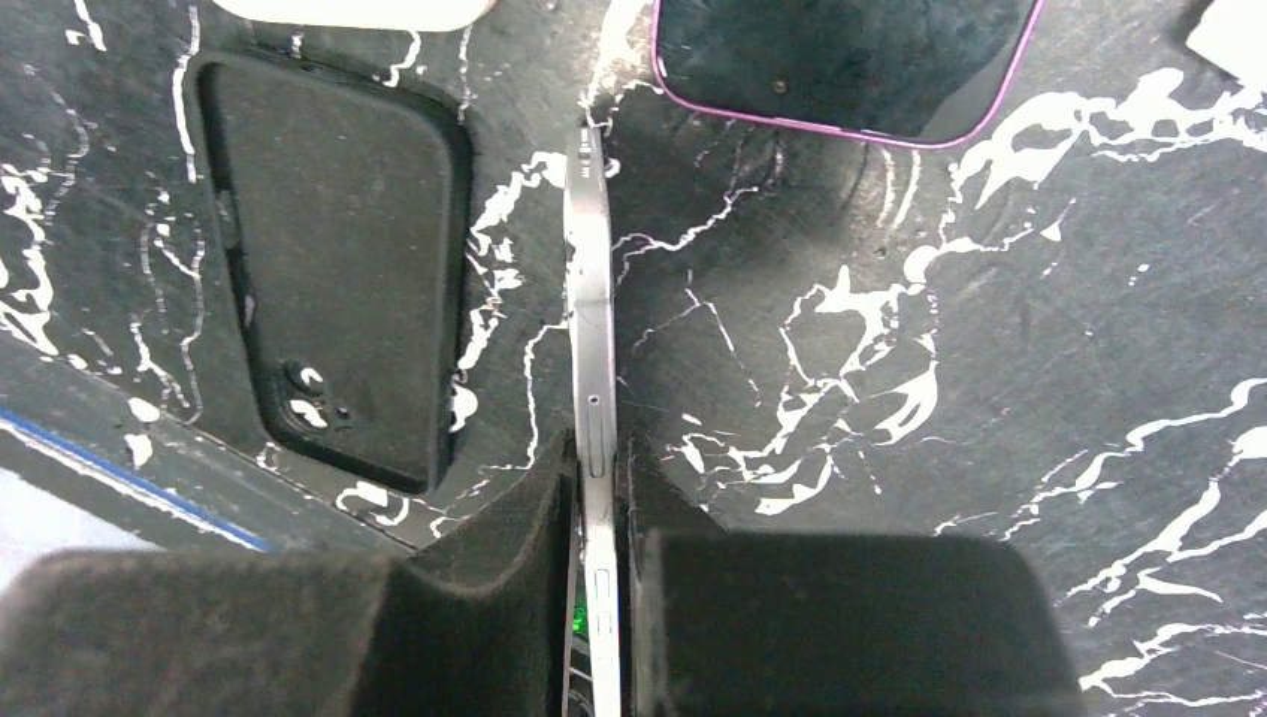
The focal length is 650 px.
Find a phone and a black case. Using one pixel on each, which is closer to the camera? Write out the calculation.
Phone: at (882, 70), depth: about 12.7 cm
Black case: at (336, 150), depth: about 17.8 cm
Comparison: 12.7 < 17.8
Answer: phone
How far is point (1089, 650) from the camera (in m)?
0.03
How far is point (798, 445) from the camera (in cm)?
20.3
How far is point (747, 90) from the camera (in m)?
0.13
